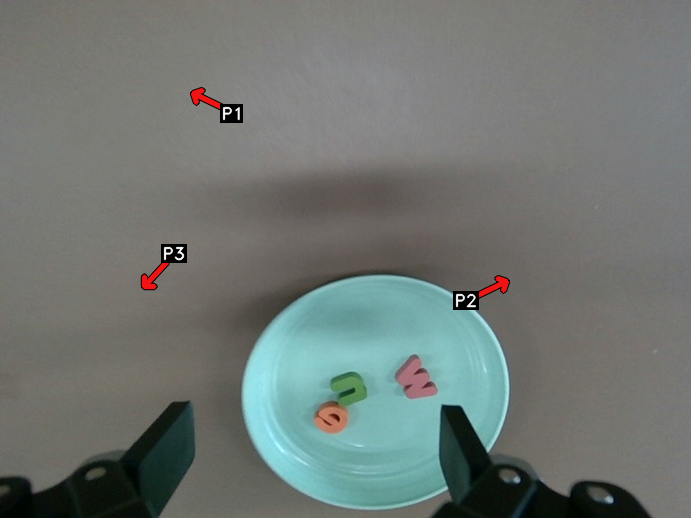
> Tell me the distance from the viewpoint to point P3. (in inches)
12.4 inches
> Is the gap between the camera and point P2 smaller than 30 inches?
Yes
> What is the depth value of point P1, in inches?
11.0 inches
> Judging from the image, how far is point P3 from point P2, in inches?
10.8 inches
